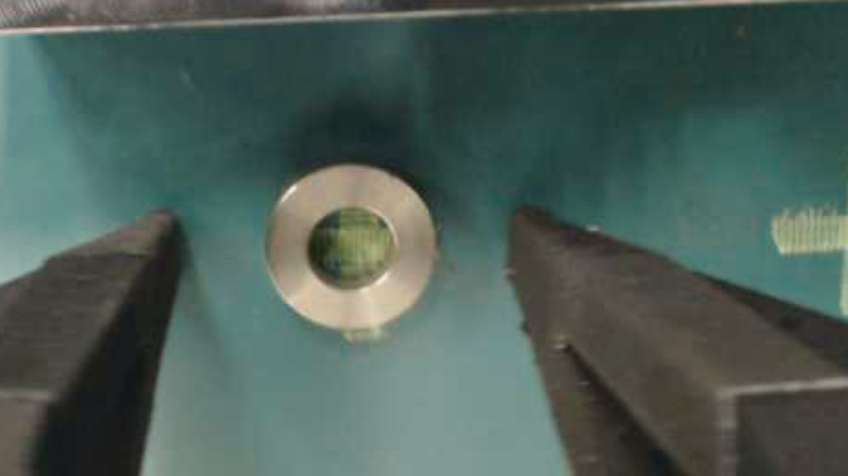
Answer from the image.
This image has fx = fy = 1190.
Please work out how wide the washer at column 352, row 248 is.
Somewhere near 0.9 inches.
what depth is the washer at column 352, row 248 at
About 6.6 inches from the camera.
